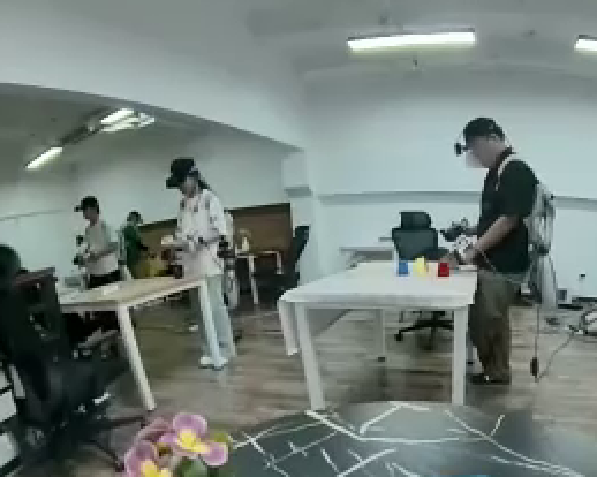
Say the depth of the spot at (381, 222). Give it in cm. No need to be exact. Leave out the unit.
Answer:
465
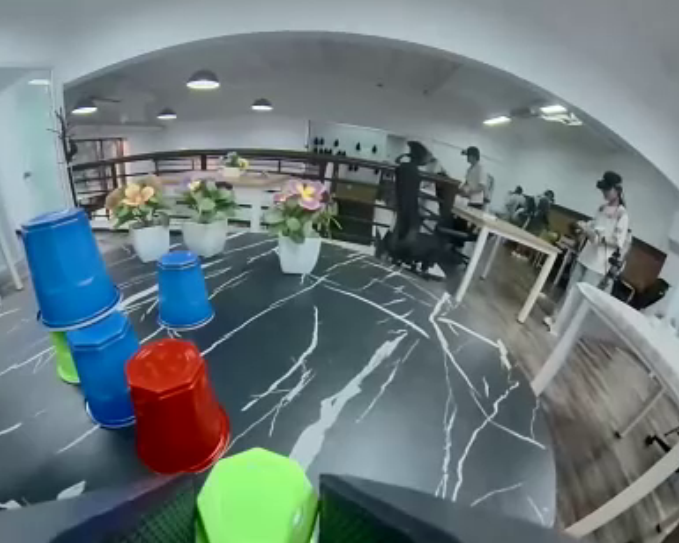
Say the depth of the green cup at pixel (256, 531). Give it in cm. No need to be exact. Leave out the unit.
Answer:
7
